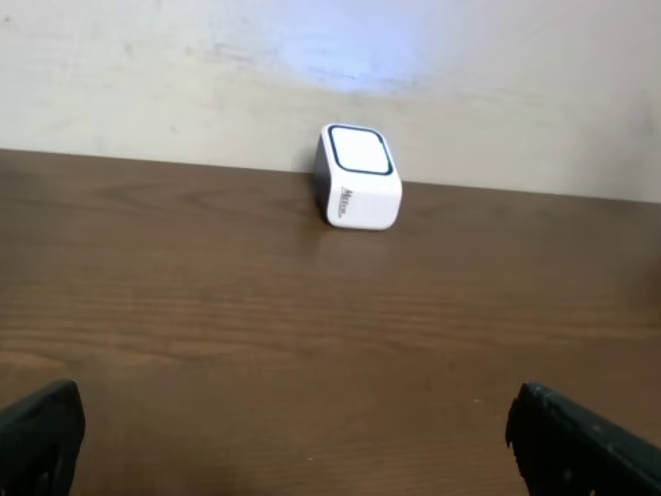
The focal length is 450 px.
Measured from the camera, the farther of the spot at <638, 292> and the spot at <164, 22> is the spot at <638, 292>.
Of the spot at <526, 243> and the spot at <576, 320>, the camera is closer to the spot at <576, 320>.
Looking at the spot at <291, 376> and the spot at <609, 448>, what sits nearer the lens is the spot at <609, 448>.
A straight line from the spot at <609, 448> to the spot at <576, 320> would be 18.4 inches long.
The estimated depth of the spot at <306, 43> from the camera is 21.5 inches.
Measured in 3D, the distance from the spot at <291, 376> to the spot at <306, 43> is 16.1 inches.
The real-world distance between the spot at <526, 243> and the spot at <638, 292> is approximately 5.3 inches.
